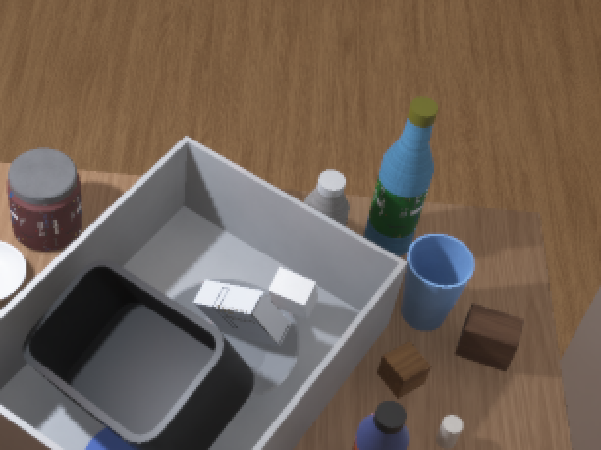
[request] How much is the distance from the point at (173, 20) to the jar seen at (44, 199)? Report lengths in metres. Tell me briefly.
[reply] roughly 1.71 metres
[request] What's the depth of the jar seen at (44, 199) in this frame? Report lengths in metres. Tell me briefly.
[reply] About 1.25 metres from the camera.
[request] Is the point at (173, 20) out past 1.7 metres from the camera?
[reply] yes
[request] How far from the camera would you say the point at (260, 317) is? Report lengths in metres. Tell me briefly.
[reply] The point at (260, 317) sits about 1.19 metres away.
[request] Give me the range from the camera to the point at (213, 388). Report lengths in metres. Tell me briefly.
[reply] Maybe 1.07 metres.
